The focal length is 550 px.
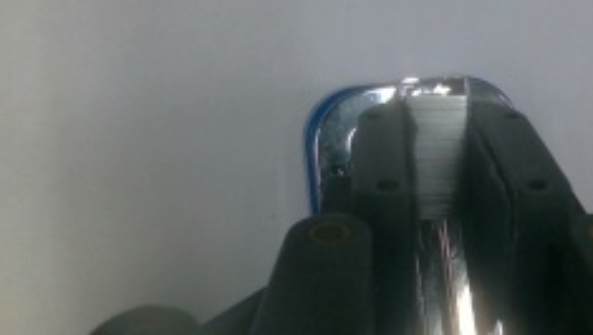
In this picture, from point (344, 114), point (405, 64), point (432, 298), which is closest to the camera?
point (432, 298)

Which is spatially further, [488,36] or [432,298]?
[488,36]

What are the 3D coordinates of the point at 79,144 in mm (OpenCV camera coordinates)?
(-57, -7, 158)

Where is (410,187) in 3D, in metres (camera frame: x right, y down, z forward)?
(0.016, 0.003, 0.076)

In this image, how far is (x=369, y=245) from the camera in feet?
0.221

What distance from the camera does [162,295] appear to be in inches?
6.00

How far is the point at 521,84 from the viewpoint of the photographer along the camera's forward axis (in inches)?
5.85

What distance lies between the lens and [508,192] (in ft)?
0.237

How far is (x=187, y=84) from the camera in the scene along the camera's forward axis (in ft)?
0.514

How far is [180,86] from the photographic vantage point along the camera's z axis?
15.7 centimetres

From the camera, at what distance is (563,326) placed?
0.220 ft

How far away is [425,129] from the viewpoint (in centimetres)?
9.7

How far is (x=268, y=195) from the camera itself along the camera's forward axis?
15.2 centimetres

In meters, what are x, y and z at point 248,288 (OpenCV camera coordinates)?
(-0.012, 0.031, 0.151)

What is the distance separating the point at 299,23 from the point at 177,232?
0.216ft

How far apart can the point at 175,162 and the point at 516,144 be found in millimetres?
99

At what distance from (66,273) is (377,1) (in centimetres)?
11.0

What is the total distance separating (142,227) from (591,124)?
0.127 meters

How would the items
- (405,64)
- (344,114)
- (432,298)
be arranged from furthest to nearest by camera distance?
1. (405,64)
2. (344,114)
3. (432,298)

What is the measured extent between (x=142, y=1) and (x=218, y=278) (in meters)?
0.080

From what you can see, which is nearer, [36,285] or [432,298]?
[432,298]

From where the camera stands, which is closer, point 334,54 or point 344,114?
point 344,114

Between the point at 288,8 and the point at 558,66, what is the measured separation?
0.263 feet
